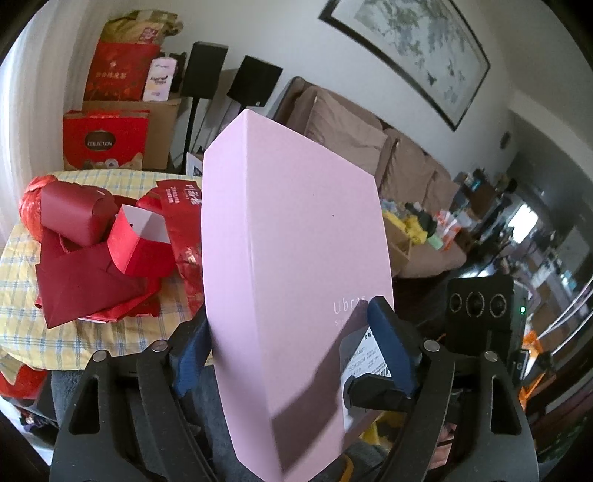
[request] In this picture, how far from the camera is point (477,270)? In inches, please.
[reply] 110 in
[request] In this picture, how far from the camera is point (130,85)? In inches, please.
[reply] 19 in
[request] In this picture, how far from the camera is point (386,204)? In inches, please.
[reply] 48 in
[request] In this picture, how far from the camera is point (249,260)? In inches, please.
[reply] 3 in
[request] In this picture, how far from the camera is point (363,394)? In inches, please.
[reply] 4 in
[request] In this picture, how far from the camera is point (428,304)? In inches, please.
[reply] 65 in
